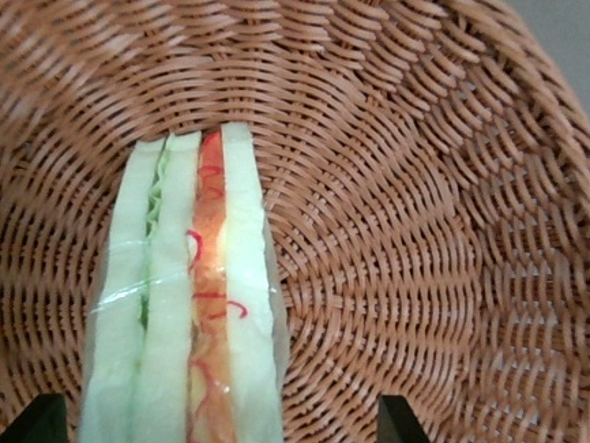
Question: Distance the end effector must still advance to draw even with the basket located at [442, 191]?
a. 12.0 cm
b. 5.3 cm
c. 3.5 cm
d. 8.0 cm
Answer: d

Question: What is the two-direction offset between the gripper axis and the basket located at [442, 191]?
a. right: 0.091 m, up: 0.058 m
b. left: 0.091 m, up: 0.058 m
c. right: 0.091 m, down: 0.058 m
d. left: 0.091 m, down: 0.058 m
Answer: a

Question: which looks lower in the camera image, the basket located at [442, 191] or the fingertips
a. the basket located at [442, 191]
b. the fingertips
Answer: b

